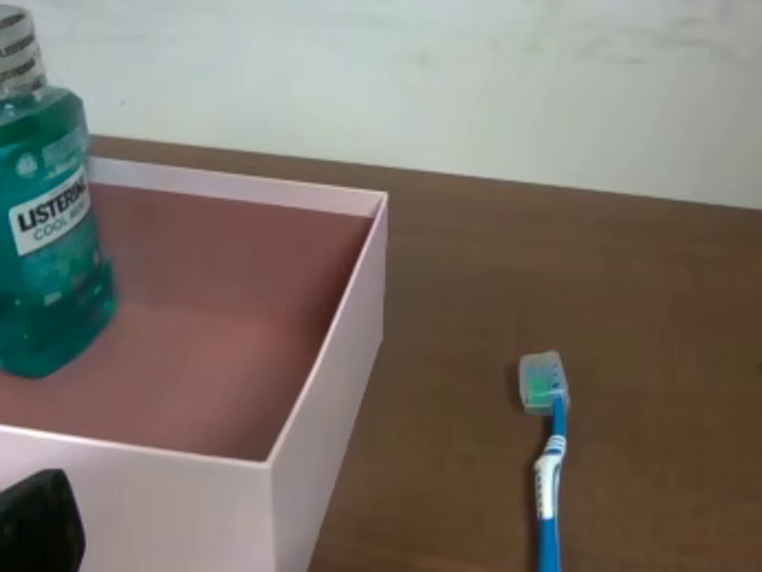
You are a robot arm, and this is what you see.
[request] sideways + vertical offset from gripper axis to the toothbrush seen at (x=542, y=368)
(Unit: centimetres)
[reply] Right by 6.2 centimetres; down by 14.3 centimetres.
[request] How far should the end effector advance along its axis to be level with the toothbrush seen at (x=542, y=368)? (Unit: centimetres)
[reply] 24.3 centimetres.
